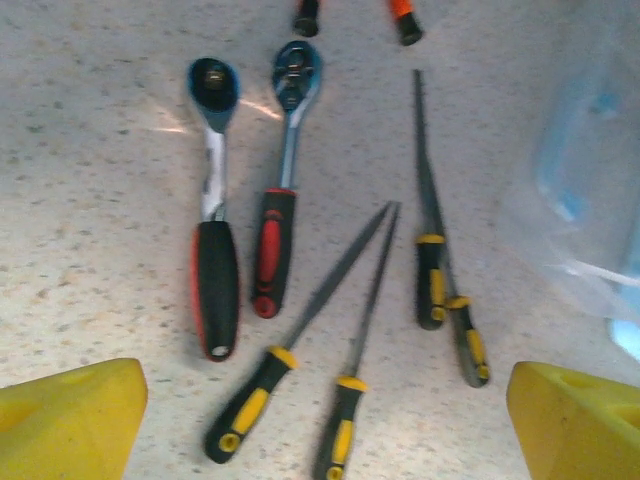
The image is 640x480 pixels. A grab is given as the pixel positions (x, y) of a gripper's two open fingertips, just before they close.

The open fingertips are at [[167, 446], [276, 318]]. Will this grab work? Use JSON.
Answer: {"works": false, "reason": "slips"}

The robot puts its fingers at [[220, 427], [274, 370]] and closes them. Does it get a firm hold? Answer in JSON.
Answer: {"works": false, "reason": "too_narrow"}

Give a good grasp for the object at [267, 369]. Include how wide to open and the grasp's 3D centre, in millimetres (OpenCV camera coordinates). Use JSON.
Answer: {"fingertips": [[219, 377], [274, 417]], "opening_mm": 38, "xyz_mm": [-37, 82, 200]}

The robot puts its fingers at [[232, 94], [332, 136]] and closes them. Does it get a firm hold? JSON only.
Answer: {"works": false, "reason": "blocked"}

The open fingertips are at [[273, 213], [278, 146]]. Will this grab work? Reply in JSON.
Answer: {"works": false, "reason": "too_narrow"}

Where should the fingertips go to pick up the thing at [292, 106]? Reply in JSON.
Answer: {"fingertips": [[242, 173], [307, 185]]}

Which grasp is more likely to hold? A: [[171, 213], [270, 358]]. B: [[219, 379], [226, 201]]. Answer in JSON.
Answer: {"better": "B", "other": "blocked"}

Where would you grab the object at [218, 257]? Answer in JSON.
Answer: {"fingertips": [[195, 208], [218, 371]]}

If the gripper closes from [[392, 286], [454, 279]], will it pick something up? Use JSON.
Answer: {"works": true}

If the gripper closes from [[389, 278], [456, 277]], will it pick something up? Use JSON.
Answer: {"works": true}

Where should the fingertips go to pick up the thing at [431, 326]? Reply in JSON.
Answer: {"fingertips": [[402, 282], [447, 281]]}

